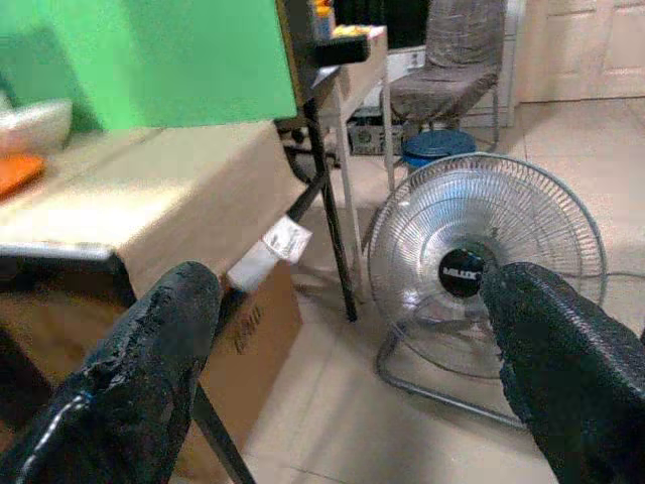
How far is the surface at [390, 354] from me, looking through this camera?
104.5 centimeters

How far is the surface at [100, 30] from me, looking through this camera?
62.9 centimeters

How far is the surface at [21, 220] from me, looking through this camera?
45.6 centimeters

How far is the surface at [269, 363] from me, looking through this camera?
96.4 centimeters

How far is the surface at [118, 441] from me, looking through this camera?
6.0 centimeters

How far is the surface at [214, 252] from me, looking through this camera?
47.8 centimeters

